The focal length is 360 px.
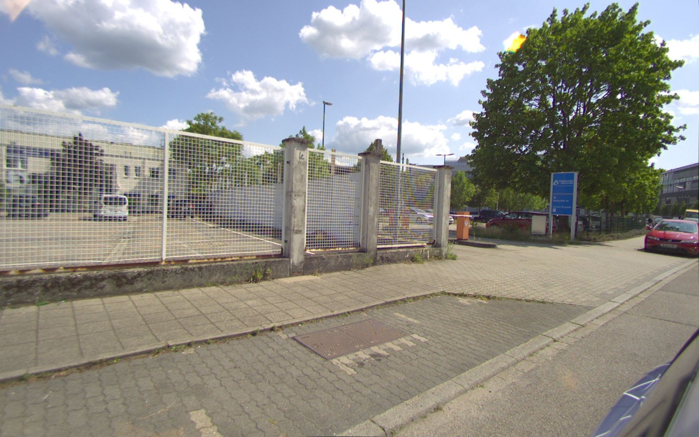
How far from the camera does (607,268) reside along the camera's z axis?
9.63 meters

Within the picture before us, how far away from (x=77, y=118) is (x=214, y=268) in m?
2.62

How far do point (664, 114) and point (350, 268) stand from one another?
65.3 ft

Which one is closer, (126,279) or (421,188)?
(126,279)

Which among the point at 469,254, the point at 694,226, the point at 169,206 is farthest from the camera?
the point at 694,226

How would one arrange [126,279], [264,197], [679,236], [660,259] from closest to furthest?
[126,279] < [264,197] < [660,259] < [679,236]

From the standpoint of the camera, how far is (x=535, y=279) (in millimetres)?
7566

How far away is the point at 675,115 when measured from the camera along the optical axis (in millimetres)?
17635

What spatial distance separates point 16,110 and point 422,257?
25.4 feet

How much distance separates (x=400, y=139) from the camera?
1045 cm

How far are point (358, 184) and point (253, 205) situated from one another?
2417 millimetres

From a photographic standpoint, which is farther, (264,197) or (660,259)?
(660,259)

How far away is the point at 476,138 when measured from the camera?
965 inches

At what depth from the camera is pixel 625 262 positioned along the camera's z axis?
10945mm

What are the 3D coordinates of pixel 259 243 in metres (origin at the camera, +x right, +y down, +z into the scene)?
(-1.47, 0.49, 6.19)

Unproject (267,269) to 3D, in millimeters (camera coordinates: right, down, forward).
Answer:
(-1319, 903, 6191)

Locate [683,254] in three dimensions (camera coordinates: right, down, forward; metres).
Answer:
(13.77, 1.56, 14.70)

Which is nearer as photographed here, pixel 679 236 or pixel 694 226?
pixel 679 236

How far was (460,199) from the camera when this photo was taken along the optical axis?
46.9 meters

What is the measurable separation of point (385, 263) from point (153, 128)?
5.19 metres

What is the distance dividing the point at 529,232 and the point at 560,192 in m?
2.28

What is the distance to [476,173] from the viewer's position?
78.6ft

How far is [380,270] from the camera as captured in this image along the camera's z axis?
7455 millimetres
